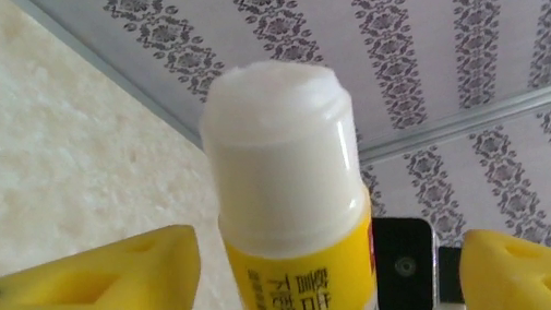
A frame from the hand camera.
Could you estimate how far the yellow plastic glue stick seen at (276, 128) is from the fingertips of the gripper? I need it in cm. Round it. 4 cm
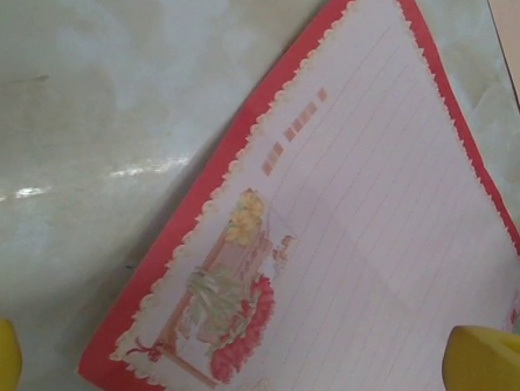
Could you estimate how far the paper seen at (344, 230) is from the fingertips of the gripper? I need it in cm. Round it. 9 cm
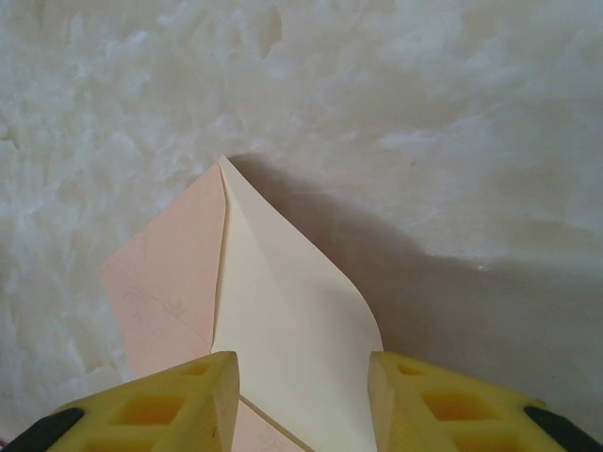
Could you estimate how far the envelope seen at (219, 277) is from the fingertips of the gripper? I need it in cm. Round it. 9 cm
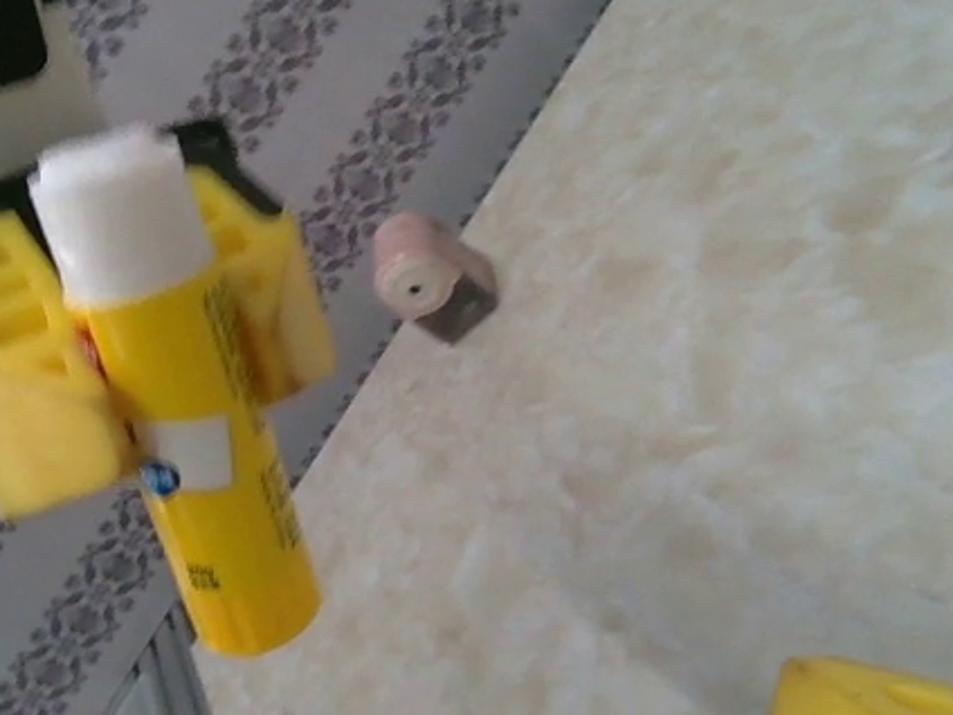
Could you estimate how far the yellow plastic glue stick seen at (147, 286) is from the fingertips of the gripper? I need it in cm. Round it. 7 cm
